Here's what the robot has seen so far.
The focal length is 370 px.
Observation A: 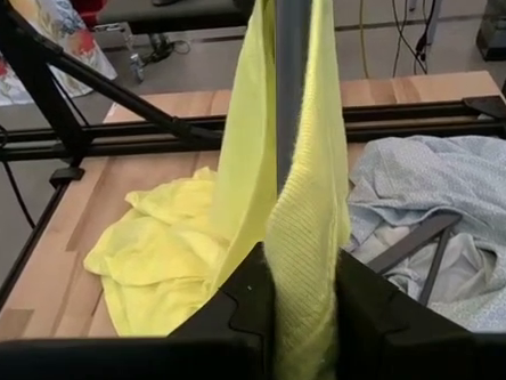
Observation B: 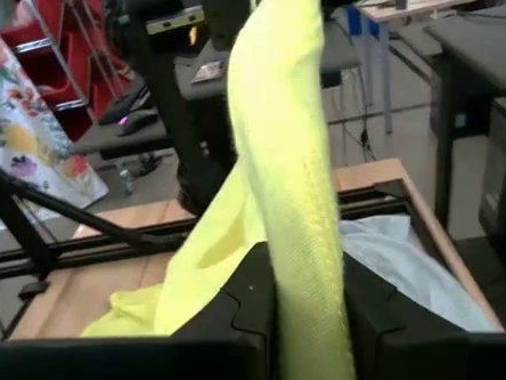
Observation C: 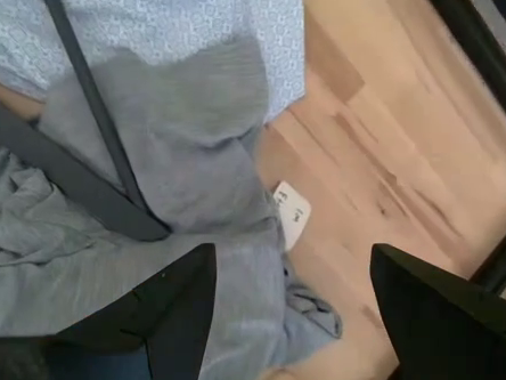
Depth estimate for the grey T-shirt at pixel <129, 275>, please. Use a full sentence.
The photo places the grey T-shirt at pixel <129, 275> at a depth of 231 millimetres.

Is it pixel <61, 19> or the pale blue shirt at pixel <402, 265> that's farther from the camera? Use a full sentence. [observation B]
Ranking pixel <61, 19> and the pale blue shirt at pixel <402, 265> by depth, the farther comes out as pixel <61, 19>.

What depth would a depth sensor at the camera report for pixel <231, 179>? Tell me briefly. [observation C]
Looking through the camera, pixel <231, 179> is about 247 millimetres away.

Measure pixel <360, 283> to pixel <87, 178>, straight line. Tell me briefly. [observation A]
Going straight from pixel <360, 283> to pixel <87, 178> covers 663 millimetres.

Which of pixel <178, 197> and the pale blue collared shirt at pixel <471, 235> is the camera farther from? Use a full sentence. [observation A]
Comparing pixel <178, 197> with the pale blue collared shirt at pixel <471, 235>, the object at greater depth is pixel <178, 197>.

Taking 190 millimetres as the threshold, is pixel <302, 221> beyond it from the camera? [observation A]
no

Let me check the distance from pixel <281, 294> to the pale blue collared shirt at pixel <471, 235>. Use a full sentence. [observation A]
distance from pixel <281, 294> to the pale blue collared shirt at pixel <471, 235> is roughly 438 millimetres

